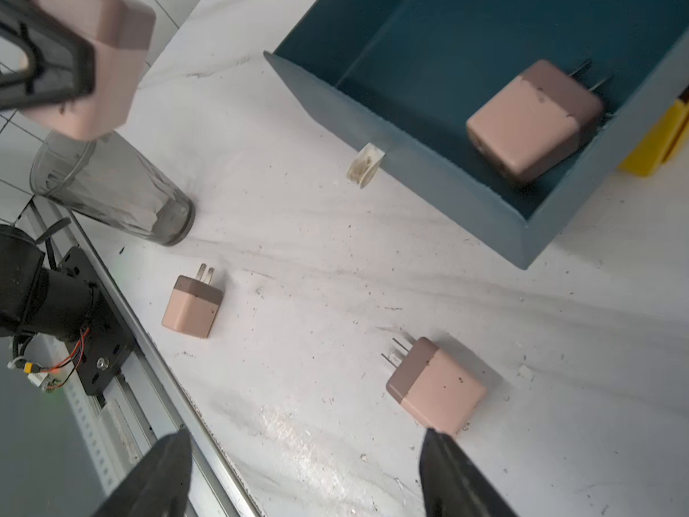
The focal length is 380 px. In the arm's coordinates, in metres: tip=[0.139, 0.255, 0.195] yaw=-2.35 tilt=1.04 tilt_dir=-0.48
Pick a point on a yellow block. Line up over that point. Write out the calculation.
Yellow block: pixel (688, 112)
Going straight down, the gripper lands at: (440, 461)
Offset right in the picture ≈ 0.160 m
Offset up in the picture ≈ 0.148 m
Picture right, in the arm's axes = (cos(yaw), sin(yaw)) = (cos(-2.35), sin(-2.35)) = (-0.703, -0.711)
Picture up, in the arm's axes = (-sin(yaw), cos(yaw)) = (0.711, -0.703)
Move = offset right × picture right + offset up × picture up = 0.160 × (-0.703, -0.711) + 0.148 × (0.711, -0.703) = (-0.007, -0.218) m
Goal = tip + move = (0.139, 0.255) + (-0.007, -0.218) = (0.132, 0.037) m
Distance to move = √((-0.007)² + (-0.218)²) = 0.218 m
Lined up before the move (within 0.02 m)? 0.218 ≥ 0.02, so no
